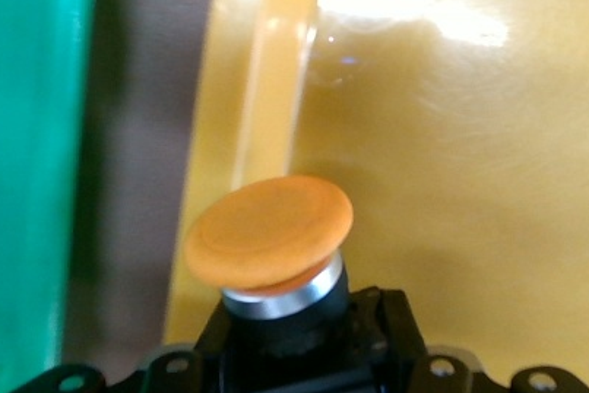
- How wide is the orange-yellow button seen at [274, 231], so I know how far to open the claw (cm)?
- 3.7 cm.
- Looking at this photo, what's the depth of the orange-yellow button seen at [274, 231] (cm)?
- 13.0 cm.
